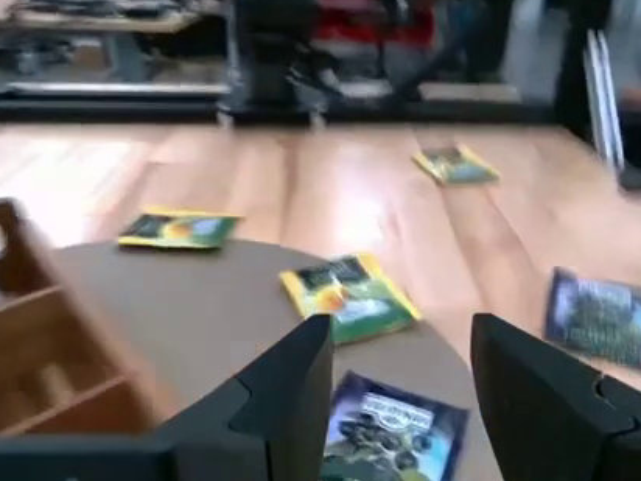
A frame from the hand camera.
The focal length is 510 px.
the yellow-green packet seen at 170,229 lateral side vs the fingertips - left
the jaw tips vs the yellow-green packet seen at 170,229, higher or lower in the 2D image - lower
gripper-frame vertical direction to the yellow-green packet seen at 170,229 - down
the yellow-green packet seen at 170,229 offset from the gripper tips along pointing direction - 25.8 cm
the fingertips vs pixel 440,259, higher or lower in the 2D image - lower
